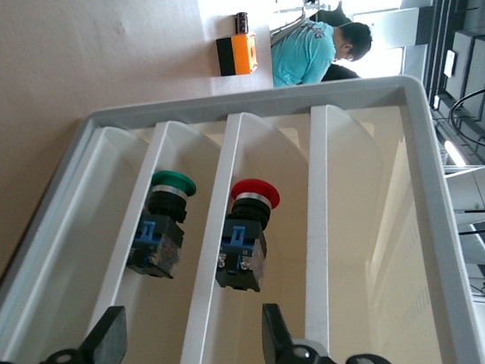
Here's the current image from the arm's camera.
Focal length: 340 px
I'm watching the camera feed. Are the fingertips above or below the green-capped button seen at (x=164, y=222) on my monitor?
below

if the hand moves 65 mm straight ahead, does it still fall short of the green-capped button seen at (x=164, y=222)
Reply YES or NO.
YES

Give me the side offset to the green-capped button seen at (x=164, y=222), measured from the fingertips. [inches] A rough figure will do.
1 in to the left

